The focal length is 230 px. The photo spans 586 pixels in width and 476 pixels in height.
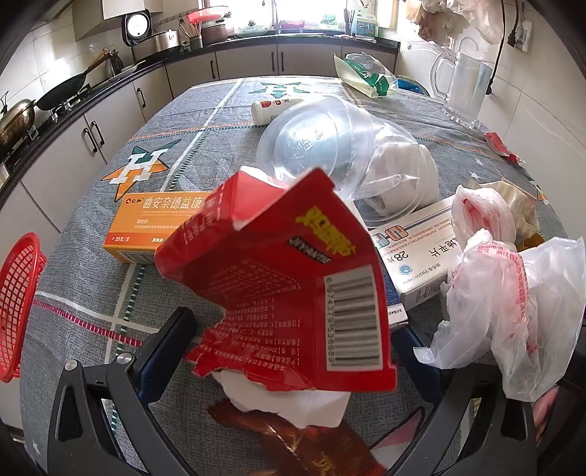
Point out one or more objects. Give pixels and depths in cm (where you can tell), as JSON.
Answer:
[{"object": "red basket", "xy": [18, 300]}, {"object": "torn red carton", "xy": [289, 278], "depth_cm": 7.8}, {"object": "orange box", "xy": [158, 227], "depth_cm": 11.7}, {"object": "brown wrapper", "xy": [311, 447]}, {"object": "knotted plastic bag", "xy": [513, 293]}, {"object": "white medicine box", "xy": [414, 256], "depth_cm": 10.4}]

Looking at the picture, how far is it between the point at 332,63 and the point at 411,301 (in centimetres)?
141.1

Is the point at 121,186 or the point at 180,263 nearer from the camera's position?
the point at 180,263

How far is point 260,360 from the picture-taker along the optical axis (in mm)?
78

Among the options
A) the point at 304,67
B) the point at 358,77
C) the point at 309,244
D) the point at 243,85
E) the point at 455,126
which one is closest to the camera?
the point at 309,244

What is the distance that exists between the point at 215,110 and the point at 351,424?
37.8 centimetres

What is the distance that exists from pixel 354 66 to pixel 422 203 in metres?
0.382

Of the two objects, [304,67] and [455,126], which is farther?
[304,67]

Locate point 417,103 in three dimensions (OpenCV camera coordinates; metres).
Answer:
(0.254, -0.281, 0.334)

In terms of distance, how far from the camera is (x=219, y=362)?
83 mm

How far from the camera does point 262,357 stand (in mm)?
78

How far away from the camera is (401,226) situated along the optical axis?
12.3cm

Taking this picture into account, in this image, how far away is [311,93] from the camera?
320mm

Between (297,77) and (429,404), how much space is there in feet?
1.780

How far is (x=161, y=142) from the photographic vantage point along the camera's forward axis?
22.8 cm

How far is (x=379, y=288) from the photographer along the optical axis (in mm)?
62

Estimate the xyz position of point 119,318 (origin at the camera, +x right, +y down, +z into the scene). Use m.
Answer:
(-0.107, 0.047, 0.105)

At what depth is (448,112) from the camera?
1.038ft
